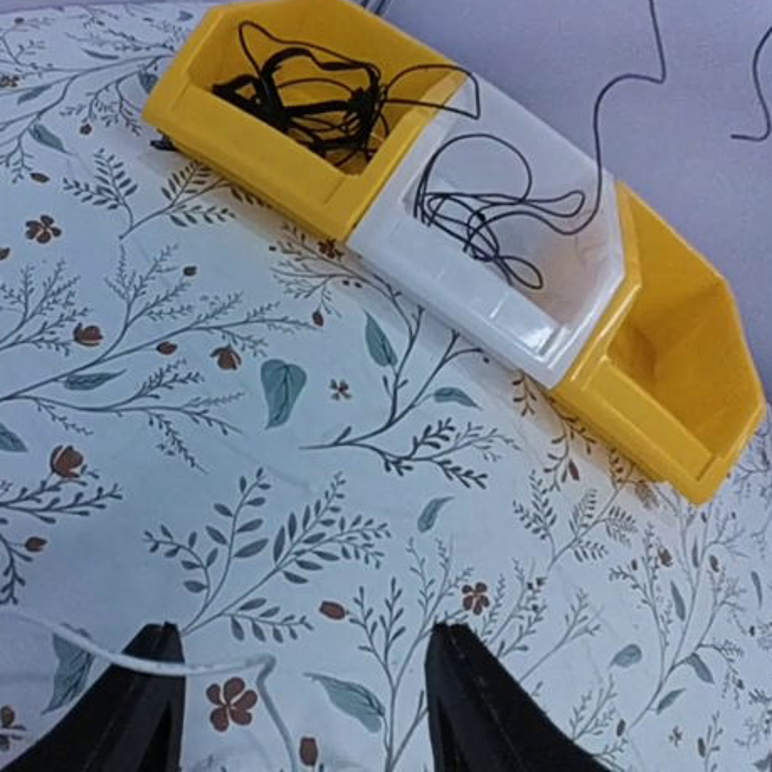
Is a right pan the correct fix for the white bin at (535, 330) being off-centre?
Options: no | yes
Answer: yes
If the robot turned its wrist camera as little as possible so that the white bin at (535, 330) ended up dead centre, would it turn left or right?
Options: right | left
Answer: right
